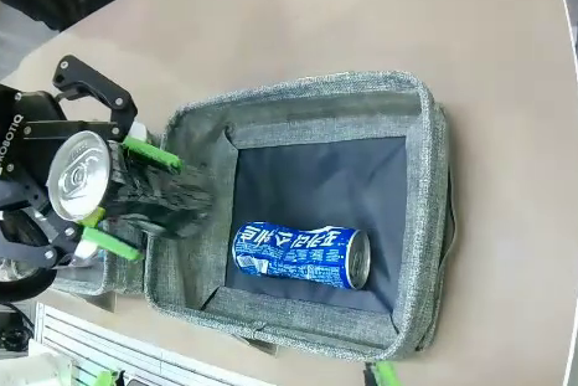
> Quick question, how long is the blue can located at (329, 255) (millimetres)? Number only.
135
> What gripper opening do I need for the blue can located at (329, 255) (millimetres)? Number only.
44
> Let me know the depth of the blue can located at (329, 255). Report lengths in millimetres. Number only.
373
